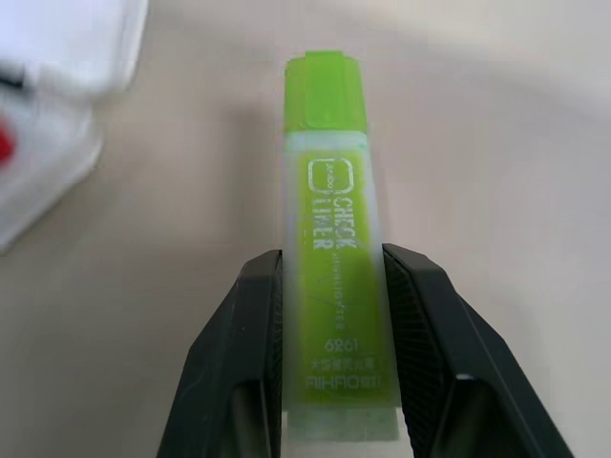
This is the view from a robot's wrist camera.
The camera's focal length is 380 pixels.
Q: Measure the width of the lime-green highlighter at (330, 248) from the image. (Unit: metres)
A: Just about 0.021 m.
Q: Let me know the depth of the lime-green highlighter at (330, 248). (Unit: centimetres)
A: Approximately 8.4 cm.
